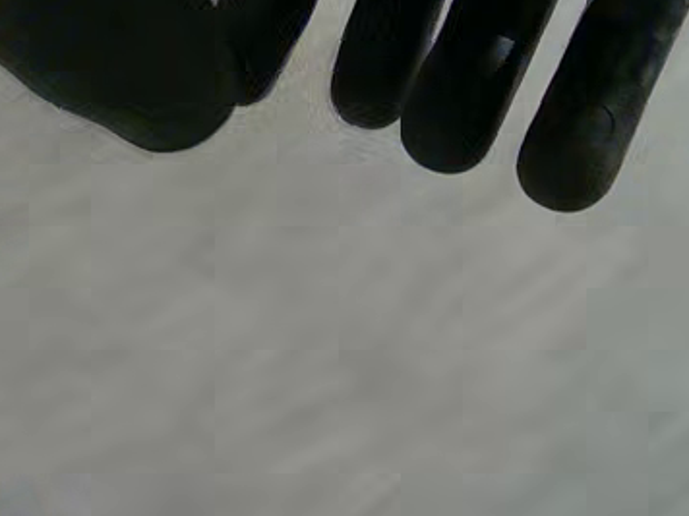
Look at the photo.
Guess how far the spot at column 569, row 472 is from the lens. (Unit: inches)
Depth: 21.8 inches.
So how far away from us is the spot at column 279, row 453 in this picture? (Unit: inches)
21.0 inches, roughly.
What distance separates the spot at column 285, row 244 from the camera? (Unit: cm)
Estimated at 54.7 centimeters.
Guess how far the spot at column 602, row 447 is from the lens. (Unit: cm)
Its depth is about 55.8 centimeters.
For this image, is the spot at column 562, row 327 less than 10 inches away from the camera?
No.
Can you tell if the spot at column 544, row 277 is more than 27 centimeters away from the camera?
Yes.
